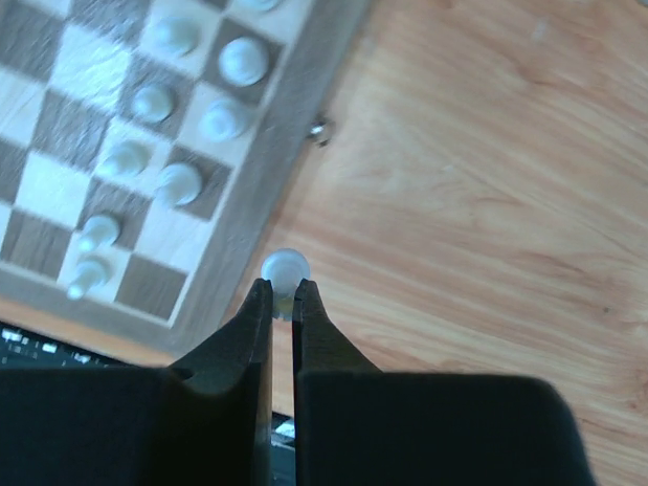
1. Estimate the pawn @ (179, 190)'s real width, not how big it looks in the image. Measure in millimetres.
I'd estimate 19 mm.
